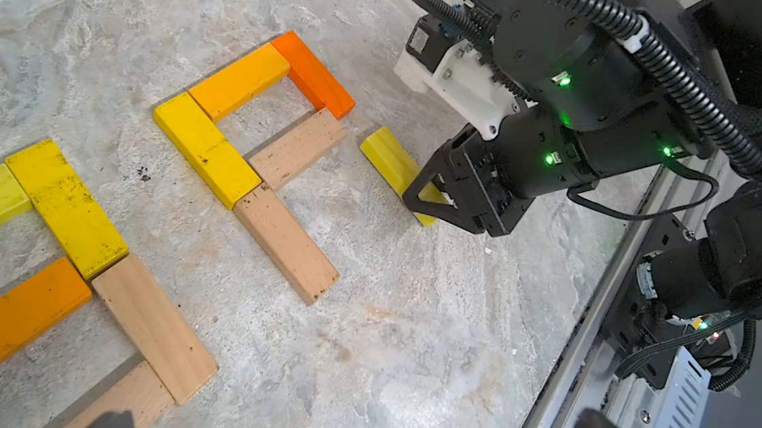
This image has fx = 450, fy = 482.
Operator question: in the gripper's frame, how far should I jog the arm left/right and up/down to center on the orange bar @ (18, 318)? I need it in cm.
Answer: The alignment correction needed for the orange bar @ (18, 318) in the gripper's frame is 18.4 centimeters to the left and 9.6 centimeters down.
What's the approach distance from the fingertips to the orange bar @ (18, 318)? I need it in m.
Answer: 0.128 meters along the approach axis.
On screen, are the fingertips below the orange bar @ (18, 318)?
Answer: Yes.
